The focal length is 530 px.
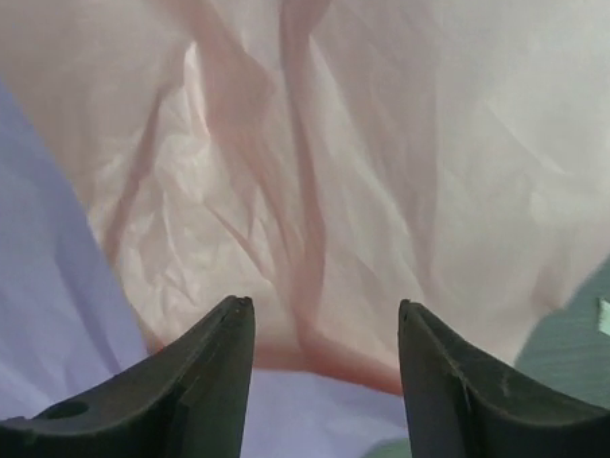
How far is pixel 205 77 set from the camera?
301 mm

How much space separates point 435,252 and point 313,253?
0.252 ft

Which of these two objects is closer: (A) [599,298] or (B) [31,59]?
(B) [31,59]

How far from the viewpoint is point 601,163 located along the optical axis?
209mm

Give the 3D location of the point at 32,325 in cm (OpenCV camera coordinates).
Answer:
(-14.2, 5.1, 28.2)

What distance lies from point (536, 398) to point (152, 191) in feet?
0.833

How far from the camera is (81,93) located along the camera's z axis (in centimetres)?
27.9

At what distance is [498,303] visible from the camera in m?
0.263

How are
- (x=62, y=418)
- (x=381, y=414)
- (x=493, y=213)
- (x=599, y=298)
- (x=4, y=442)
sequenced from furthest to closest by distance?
(x=599, y=298), (x=381, y=414), (x=493, y=213), (x=62, y=418), (x=4, y=442)

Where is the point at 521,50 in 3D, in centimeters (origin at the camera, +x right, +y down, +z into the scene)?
(8.1, -6.6, 19.3)

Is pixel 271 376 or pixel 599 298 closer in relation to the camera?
pixel 271 376

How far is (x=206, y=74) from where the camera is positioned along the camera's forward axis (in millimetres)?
301

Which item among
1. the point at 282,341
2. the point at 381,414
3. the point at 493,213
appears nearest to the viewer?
the point at 493,213

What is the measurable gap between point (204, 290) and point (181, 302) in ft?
0.048

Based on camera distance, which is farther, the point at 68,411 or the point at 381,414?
the point at 381,414

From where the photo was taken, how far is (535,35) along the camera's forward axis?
0.190m

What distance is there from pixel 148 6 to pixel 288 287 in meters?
0.176

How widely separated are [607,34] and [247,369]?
0.168 metres

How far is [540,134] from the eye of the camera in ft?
0.675

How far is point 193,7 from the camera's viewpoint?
0.294m

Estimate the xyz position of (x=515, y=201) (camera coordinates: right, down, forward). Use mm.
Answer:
(92, -12, 225)

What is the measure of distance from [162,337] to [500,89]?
22.3 cm

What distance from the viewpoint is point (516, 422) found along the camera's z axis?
0.059 meters
